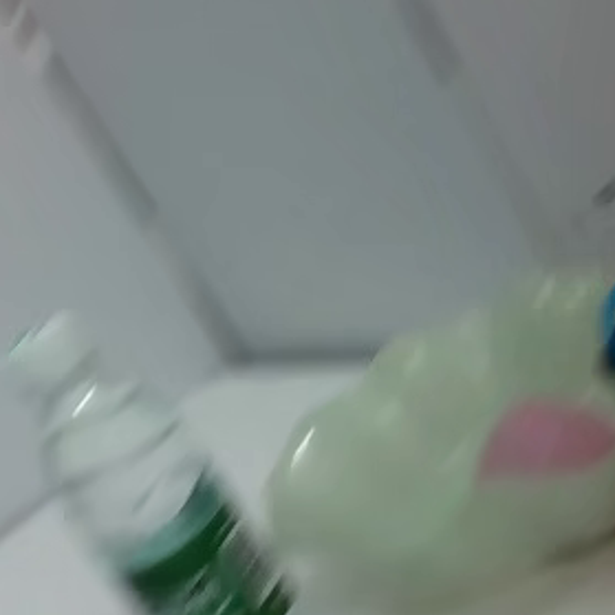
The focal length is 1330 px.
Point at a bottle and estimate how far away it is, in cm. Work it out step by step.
Pixel: (175, 530)
Opposite edges: (94, 554), (218, 475)
Size in pixels = sqrt((218 - 94)**2 + (554 - 475)**2) = 147 px
Actual size ~ 5.8 cm
Distance from the camera = focal length * actual size / size in pixels = 1330 * 5.8 / 147 = 52.5 cm
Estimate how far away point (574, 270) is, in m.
0.66
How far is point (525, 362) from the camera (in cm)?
64.1
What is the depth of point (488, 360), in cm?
64.8
